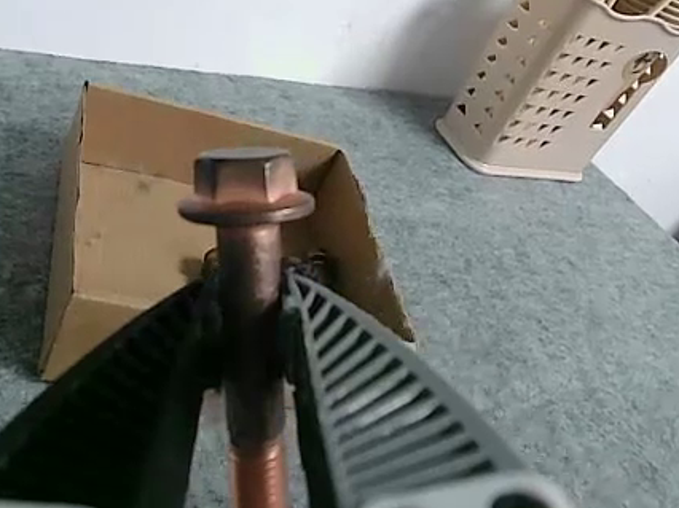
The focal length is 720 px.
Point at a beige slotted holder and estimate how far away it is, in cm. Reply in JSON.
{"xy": [565, 69], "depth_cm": 54.3}
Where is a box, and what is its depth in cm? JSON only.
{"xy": [125, 250], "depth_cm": 36.1}
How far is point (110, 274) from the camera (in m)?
0.345
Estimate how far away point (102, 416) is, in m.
0.094
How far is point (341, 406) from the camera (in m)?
0.091
